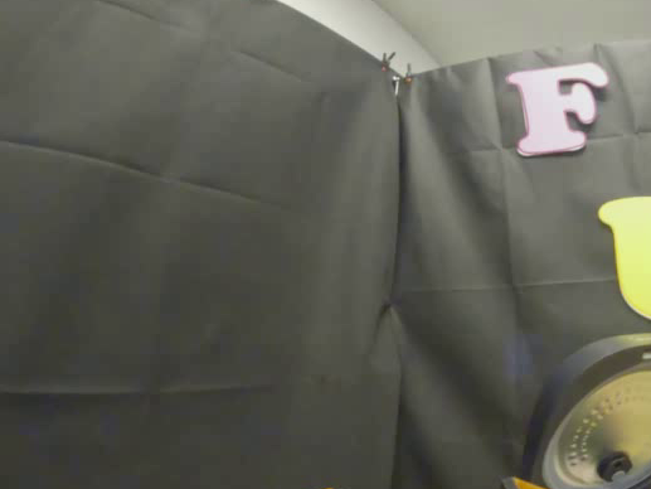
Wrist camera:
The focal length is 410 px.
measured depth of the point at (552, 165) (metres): 0.884
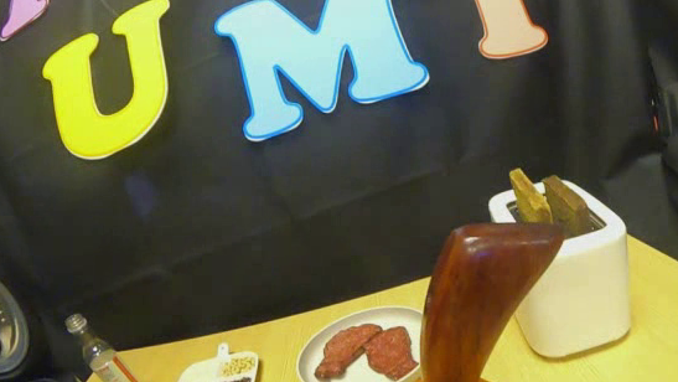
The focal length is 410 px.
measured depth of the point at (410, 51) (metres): 0.734
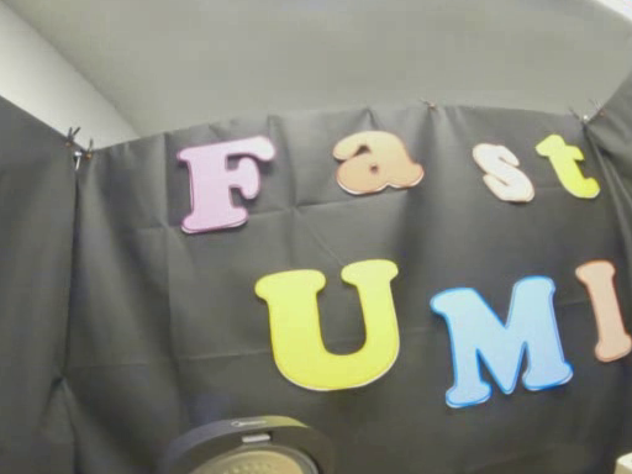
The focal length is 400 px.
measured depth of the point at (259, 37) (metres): 2.261
